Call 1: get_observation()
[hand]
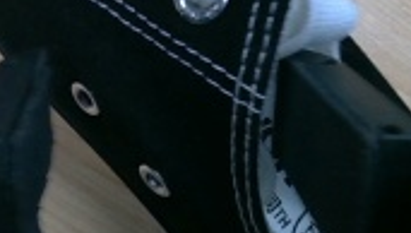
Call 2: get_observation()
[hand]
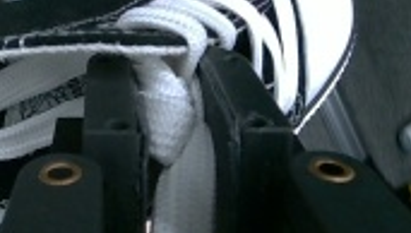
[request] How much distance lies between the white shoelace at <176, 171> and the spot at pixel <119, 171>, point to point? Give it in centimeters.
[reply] Approx. 1.4 centimetres.
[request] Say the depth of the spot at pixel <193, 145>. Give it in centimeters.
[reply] Approx. 9.1 centimetres.
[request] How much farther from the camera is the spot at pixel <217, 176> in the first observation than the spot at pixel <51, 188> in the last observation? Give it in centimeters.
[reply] 3.2 centimetres.
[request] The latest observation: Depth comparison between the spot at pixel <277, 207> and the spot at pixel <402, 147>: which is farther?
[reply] The spot at pixel <402, 147>.
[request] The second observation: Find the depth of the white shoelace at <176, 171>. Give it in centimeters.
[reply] Approx. 8.8 centimetres.
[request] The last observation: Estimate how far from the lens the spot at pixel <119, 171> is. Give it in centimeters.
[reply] Approx. 7.6 centimetres.
